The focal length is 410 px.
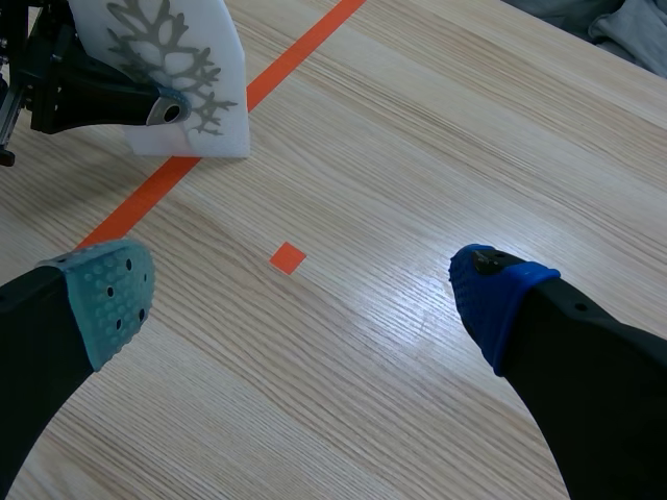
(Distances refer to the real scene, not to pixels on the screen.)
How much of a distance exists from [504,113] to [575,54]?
13.8 centimetres

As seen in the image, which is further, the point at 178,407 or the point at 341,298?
the point at 341,298

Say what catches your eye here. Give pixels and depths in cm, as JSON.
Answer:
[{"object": "card", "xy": [177, 64], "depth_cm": 25.2}]

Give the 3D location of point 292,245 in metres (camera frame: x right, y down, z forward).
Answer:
(-0.036, -0.002, 0.310)

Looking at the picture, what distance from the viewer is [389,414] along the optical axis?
0.268 metres

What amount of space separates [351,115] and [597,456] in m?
0.340

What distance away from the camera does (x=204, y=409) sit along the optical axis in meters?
0.255

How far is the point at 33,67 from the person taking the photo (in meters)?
0.208

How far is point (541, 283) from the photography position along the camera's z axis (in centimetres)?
8.9

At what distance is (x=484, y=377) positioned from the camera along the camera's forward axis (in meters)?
0.287

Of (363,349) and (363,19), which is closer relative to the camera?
(363,349)

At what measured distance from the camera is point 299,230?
316mm

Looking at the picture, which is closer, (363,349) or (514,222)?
(363,349)

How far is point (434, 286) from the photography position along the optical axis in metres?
0.311

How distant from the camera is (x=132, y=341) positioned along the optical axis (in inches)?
10.47

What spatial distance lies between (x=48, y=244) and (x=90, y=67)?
132mm

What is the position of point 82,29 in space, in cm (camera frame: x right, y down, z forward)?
(-14.7, -12.5, 22.9)

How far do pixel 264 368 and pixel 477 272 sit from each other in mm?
199
